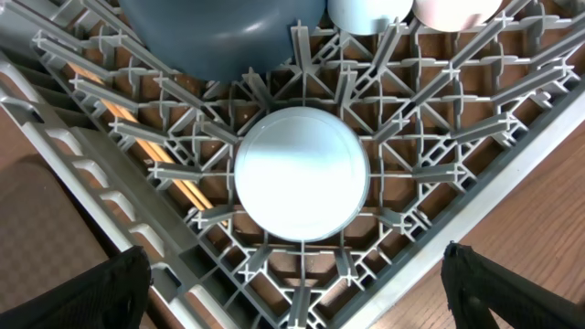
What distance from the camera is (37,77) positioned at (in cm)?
30.6

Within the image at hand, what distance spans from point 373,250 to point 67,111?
342 millimetres

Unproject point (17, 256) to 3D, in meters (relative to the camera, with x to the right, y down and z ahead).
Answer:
(-0.313, 0.107, 0.338)

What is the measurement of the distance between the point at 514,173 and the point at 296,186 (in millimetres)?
200

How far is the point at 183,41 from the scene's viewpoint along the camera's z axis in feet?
0.76

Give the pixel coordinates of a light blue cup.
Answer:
(366, 11)

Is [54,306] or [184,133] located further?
[184,133]

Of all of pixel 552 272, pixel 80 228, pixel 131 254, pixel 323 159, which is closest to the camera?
pixel 131 254

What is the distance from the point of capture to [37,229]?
1.110 feet

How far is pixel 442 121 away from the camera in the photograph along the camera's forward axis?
28.5 centimetres

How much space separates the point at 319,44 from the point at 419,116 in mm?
126

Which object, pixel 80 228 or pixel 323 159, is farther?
pixel 80 228

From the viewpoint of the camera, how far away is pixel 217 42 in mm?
232

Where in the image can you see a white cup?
(457, 9)

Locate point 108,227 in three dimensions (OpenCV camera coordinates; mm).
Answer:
(-140, 49, 226)

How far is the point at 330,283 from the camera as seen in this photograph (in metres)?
0.29

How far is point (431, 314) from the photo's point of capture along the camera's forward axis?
293 millimetres

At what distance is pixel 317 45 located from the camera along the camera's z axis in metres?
0.31

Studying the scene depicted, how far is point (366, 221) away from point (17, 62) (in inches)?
15.60
